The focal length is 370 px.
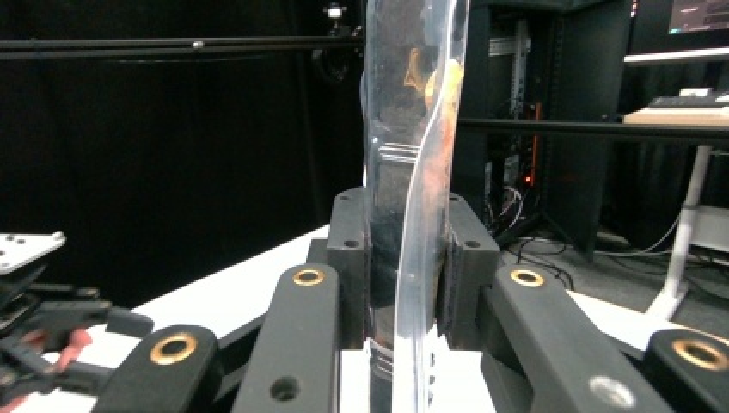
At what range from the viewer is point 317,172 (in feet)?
4.859

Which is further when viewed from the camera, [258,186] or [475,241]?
[258,186]

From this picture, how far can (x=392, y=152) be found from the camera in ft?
0.258

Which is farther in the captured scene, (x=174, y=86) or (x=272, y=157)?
(x=272, y=157)

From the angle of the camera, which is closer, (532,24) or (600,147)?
(600,147)

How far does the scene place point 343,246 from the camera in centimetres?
7.9

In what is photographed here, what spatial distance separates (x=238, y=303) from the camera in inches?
19.61

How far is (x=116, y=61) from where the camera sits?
984 mm

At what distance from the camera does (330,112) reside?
4.841 feet

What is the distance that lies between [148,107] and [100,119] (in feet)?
0.404

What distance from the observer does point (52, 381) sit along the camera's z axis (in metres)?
0.256

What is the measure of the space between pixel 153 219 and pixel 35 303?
0.888 metres

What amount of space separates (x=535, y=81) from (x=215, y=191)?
162.0 cm

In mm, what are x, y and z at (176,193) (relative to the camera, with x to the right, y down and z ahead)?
(-573, -43, 1140)

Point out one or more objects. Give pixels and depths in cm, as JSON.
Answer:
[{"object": "bag", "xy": [413, 129], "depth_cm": 7.6}]

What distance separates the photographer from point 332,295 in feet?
0.220

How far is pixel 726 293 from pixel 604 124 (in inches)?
43.38

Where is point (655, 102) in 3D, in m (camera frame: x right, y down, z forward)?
(0.887, -0.319, 1.120)
